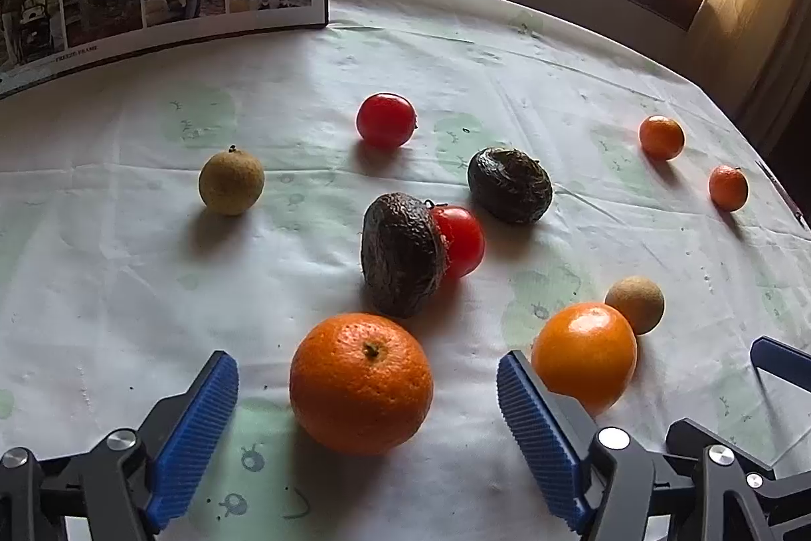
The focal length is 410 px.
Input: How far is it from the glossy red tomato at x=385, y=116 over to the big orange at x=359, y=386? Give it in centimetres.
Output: Around 13.7cm, point to point.
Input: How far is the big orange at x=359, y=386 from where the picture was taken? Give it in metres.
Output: Roughly 0.094m.
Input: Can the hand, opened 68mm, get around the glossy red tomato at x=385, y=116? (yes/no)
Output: yes
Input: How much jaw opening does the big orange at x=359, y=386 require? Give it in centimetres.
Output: About 3.7cm across.
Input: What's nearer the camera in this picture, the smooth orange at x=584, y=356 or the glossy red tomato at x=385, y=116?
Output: The smooth orange, I think.
